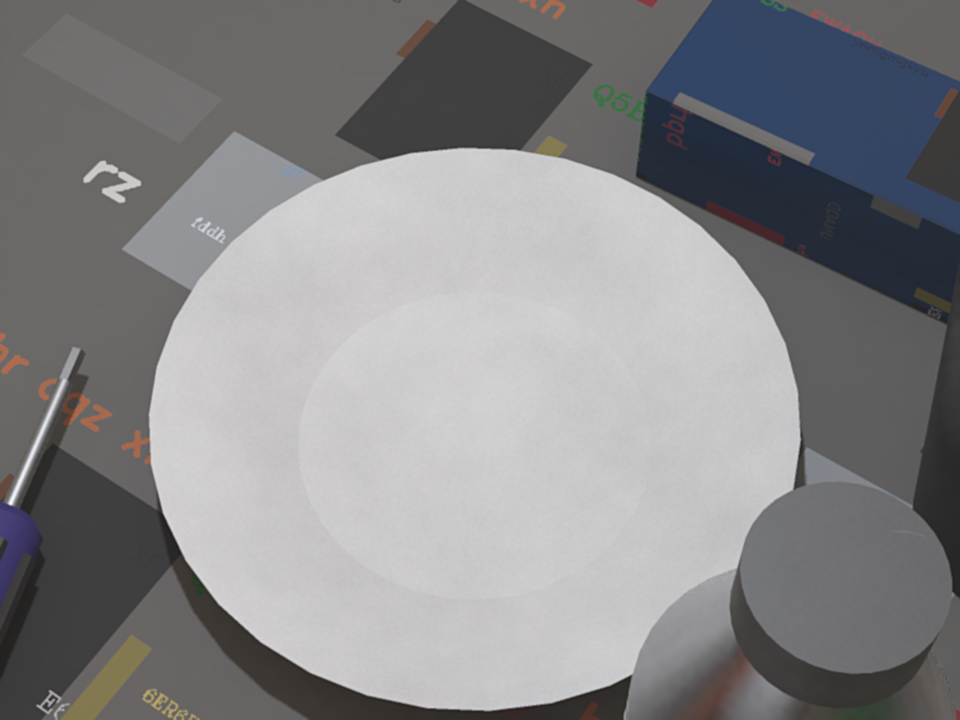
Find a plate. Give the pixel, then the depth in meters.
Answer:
(469, 425), 0.467 meters

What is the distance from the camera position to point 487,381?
47.4cm

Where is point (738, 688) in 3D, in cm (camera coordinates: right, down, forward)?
(3.9, 4.9, 27.6)

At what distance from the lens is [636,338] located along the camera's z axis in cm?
47.8

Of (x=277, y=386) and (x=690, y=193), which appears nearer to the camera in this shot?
(x=277, y=386)

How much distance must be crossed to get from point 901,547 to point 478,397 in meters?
0.218

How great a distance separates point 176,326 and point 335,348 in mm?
43

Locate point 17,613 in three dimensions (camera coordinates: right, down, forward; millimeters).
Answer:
(-112, 61, 444)

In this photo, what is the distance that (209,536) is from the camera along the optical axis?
1.424 feet

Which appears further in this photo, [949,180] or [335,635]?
[949,180]

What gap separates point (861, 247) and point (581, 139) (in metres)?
0.088

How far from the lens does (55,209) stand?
509 mm

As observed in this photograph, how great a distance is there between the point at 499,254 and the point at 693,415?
70mm

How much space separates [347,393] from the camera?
472 mm

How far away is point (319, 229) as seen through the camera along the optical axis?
0.484 m

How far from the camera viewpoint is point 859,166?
469 millimetres

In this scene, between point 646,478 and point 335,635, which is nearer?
point 335,635

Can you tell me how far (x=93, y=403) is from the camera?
1.560 feet
